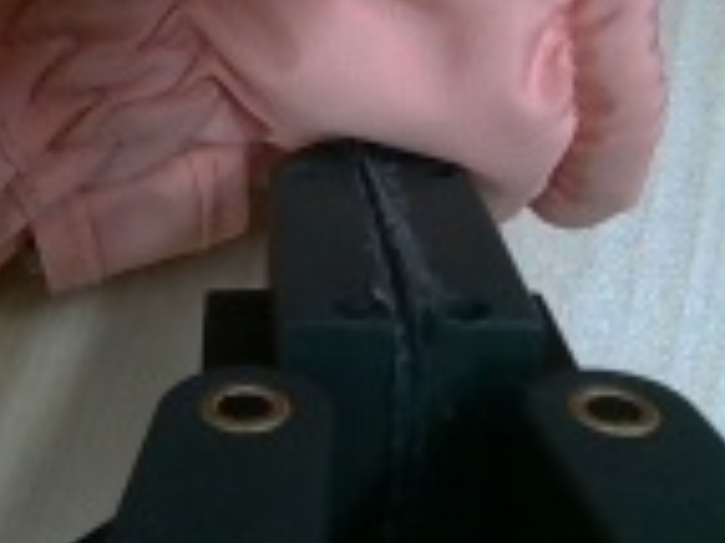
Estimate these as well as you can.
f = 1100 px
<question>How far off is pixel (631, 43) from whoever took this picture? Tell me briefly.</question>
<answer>About 9.5cm from the camera.</answer>
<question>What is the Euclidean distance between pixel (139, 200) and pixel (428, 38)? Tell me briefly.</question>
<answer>Around 2.8cm.</answer>
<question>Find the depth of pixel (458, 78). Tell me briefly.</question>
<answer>About 9.3cm from the camera.</answer>
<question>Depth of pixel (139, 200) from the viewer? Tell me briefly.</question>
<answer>I'd estimate 9.2cm.</answer>
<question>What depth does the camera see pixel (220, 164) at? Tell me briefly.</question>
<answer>Roughly 9.4cm.</answer>
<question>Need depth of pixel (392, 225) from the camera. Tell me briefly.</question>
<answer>It's 8.9cm away.</answer>
